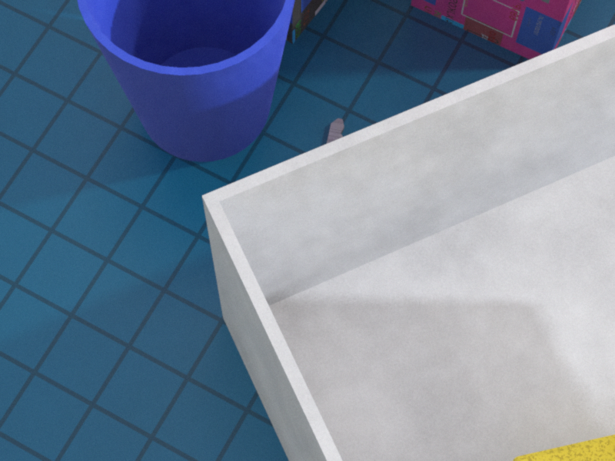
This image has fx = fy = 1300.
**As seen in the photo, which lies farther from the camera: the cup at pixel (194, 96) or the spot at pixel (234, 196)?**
the cup at pixel (194, 96)

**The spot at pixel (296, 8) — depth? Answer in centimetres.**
54.2 cm

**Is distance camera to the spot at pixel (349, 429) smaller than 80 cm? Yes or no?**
yes

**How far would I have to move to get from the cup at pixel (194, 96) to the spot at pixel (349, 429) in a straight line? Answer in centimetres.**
14.0 cm

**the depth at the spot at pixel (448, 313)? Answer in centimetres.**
51.6 cm

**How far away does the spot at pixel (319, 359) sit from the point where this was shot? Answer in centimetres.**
50.8 cm

